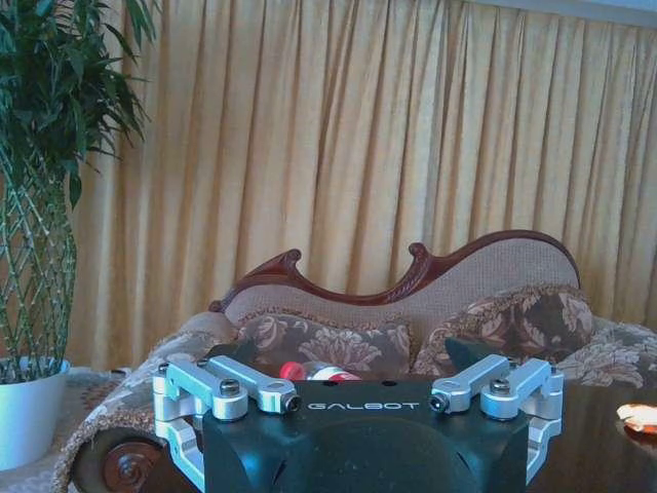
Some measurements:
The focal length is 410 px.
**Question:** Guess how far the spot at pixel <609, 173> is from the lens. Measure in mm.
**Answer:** 2455

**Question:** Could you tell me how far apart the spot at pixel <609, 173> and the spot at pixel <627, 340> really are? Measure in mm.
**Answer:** 1384

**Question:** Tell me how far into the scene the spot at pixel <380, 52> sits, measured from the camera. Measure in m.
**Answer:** 2.262

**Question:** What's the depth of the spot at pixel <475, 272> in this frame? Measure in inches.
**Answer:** 71.6

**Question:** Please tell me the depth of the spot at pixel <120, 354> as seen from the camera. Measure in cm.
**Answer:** 226.3

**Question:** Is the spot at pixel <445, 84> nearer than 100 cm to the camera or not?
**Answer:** No.

